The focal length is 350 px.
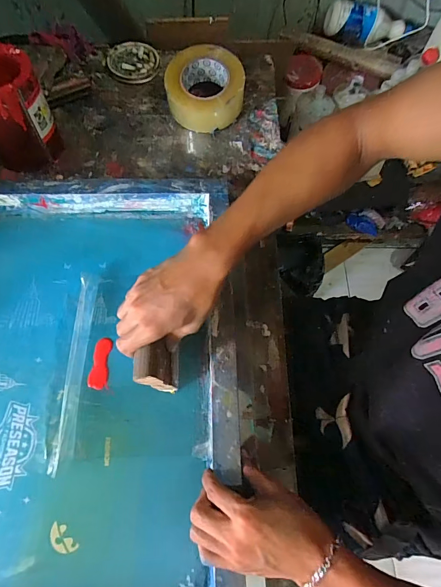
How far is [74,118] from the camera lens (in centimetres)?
63.2

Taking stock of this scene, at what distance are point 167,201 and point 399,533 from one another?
512 mm

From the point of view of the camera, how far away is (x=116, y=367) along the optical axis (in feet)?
1.49

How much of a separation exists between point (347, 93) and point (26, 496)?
2.959ft

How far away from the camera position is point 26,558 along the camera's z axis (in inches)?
14.55

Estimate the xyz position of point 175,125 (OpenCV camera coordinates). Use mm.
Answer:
(-80, -300, 627)

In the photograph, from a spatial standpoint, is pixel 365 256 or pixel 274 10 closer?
pixel 274 10

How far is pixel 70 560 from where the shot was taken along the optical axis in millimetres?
372

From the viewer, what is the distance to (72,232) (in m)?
0.53

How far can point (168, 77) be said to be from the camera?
1.896ft

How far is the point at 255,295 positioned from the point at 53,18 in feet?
3.24

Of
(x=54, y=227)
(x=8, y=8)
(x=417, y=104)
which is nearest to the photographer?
(x=417, y=104)

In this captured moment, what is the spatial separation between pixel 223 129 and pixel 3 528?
0.64m

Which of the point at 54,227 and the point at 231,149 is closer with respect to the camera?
the point at 54,227

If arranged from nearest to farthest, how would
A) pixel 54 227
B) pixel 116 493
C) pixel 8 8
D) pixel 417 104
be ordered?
pixel 417 104
pixel 116 493
pixel 54 227
pixel 8 8

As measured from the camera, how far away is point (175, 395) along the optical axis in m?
0.45

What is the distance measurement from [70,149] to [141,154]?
0.12 meters

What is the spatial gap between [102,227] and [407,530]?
54.9 cm

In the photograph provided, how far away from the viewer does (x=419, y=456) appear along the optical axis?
0.34 metres

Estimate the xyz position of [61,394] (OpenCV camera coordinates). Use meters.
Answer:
(-0.199, 0.126, 0.437)

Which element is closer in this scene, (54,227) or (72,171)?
(54,227)

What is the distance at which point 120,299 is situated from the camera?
491mm

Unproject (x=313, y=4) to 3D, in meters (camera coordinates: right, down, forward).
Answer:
(0.235, -0.733, 0.893)
